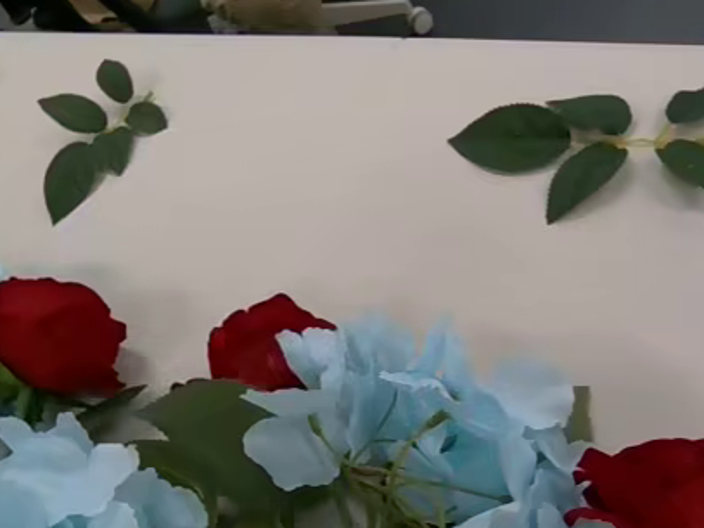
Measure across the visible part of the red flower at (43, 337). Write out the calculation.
Actual size ≈ 6.2 cm
Edge pixels: (38, 388), (50, 279)
Size in pixels = √((50 - 38)² + (388 - 279)²) = 110 px
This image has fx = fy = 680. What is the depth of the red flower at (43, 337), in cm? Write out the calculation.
Depth = focal length · actual size / size in pixels = 680 · 6.2 / 110 = 38.3 cm
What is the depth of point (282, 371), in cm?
30.9
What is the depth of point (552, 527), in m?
0.231
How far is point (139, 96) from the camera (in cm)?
59.1
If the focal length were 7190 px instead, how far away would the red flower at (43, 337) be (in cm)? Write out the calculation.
Depth = focal length · actual size / size in pixels = 7190 · 6.2 / 110 = 405.3 cm
